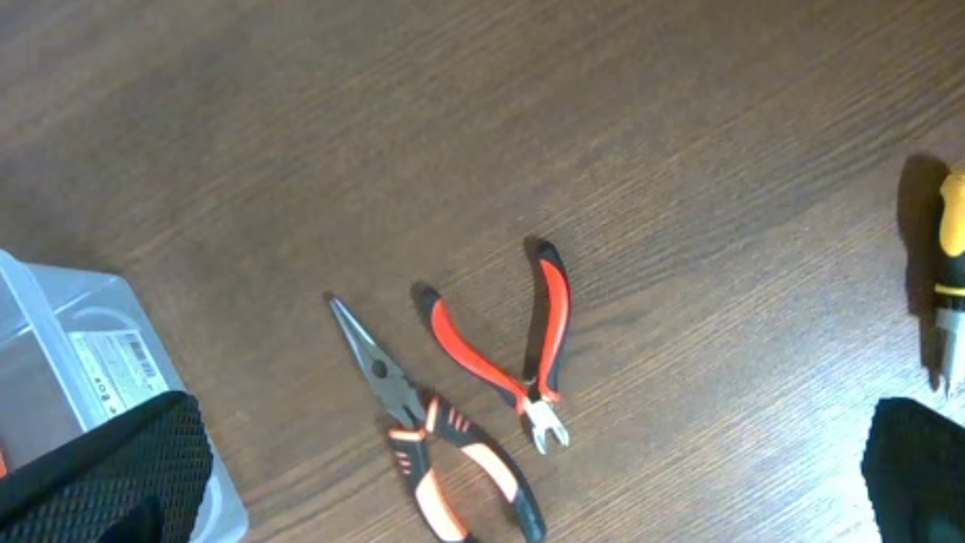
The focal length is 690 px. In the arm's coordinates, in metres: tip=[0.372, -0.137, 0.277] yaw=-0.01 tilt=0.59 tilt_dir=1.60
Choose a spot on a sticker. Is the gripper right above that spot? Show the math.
Sticker: at (121, 368)
Going straight down, the gripper lands at: (549, 328)
Offset right in the image ≈ -0.203 m
Offset up in the image ≈ -0.018 m
Image right, in the arm's axes = (cos(yaw), sin(yaw)) = (cos(-0.01), sin(-0.01)) = (1.000, -0.010)
Image up, in the arm's axes = (-sin(yaw), cos(yaw)) = (0.010, 1.000)
Move = offset right × image right + offset up × image up = -0.203 × (1.000, -0.010) + (-0.018) × (0.010, 1.000) = (-0.203, -0.016) m
New position = tip + move = (0.372, -0.137) + (-0.203, -0.016) = (0.169, -0.153) m
Distance to move = √((-0.203)² + (-0.016)²) = 0.204 m
Lined up (within 0.02 m)? 0.204 ≥ 0.02, so no
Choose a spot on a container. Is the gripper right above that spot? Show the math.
Container: at (13, 343)
Going straight down, the gripper lands at: (549, 328)
Offset right in the image ≈ -0.303 m
Offset up in the image ≈ -0.011 m
Image right, in the arm's axes = (cos(yaw), sin(yaw)) = (cos(-0.01), sin(-0.01)) = (1.000, -0.010)
Image up, in the arm's axes = (-sin(yaw), cos(yaw)) = (0.010, 1.000)
Move = offset right × image right + offset up × image up = -0.303 × (1.000, -0.010) + (-0.011) × (0.010, 1.000) = (-0.303, -0.008) m
New position = tip + move = (0.372, -0.137) + (-0.303, -0.008) = (0.069, -0.145) m
Distance to move = √((-0.303)² + (-0.008)²) = 0.303 m
Lined up (within 0.02 m)? 0.303 ≥ 0.02, so no
